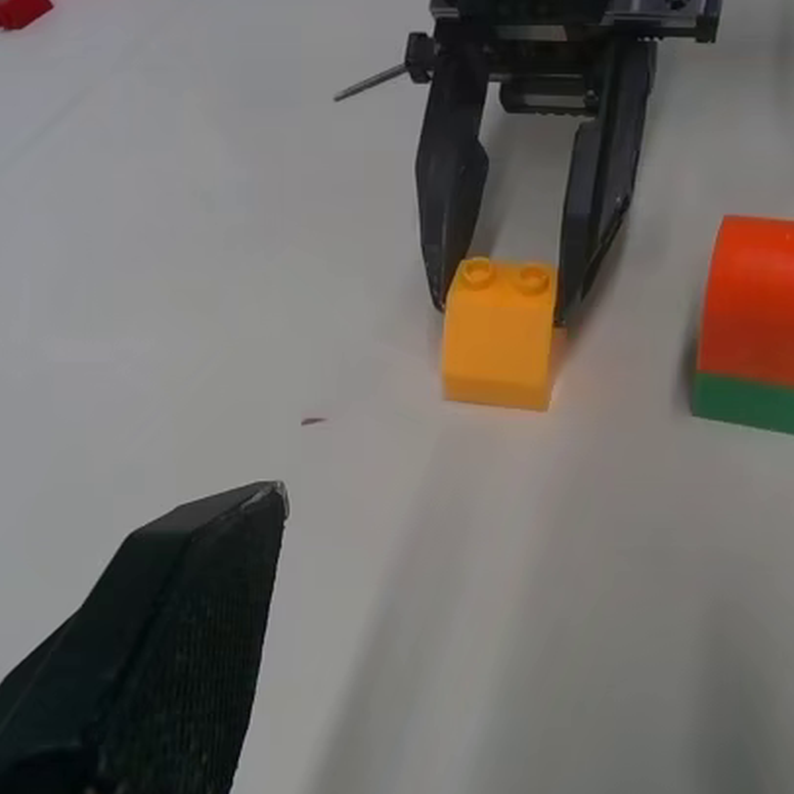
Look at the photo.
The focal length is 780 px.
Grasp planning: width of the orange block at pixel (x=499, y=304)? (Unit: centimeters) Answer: about 3 cm
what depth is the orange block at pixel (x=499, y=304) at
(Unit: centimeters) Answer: about 22 cm
